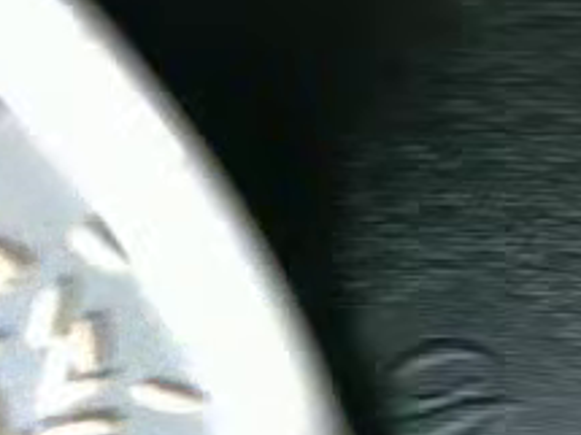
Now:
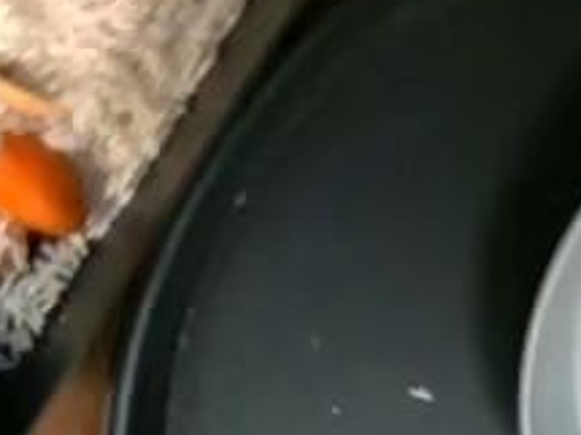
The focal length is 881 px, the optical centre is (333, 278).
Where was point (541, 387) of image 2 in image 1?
out of view
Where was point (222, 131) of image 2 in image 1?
out of view
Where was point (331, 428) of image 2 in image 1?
out of view
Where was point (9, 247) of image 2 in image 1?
out of view
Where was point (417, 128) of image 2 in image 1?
out of view
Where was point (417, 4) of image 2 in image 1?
out of view
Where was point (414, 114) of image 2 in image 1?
out of view
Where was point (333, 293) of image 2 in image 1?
out of view
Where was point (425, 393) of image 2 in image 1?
out of view
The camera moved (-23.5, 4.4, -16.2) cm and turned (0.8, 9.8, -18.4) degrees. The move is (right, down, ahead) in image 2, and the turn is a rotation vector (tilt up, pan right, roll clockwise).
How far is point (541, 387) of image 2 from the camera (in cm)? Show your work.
In image 1: out of view, so can't triangulate
Depth ≈ 25.1 cm
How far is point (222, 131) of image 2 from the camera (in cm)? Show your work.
In image 1: out of view, so can't triangulate
Depth ≈ 20.7 cm
